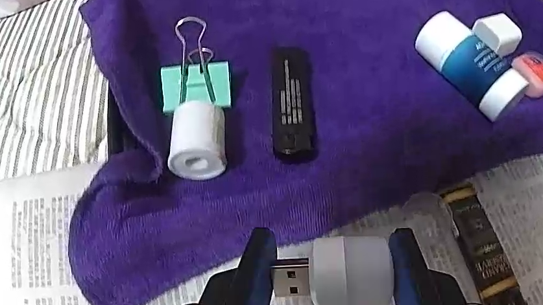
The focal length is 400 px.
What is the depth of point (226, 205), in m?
0.164
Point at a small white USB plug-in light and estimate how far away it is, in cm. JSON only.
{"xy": [351, 273], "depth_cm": 10.1}
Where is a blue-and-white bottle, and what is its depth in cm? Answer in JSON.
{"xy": [471, 66], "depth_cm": 23.4}
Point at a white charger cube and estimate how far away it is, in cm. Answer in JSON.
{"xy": [497, 33], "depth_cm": 26.3}
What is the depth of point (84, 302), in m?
0.159
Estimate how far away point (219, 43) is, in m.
0.261
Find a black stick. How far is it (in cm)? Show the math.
Position in the image: (294, 103)
Opposite edges: (273, 105), (312, 104)
Size in pixels = √((312 - 273)² + (105 - 104)²) = 39 px
Real size ≈ 2.2 cm
Distance from the camera = focal length · real size / size in pixels = 400 · 2.2 / 39 = 22.6 cm
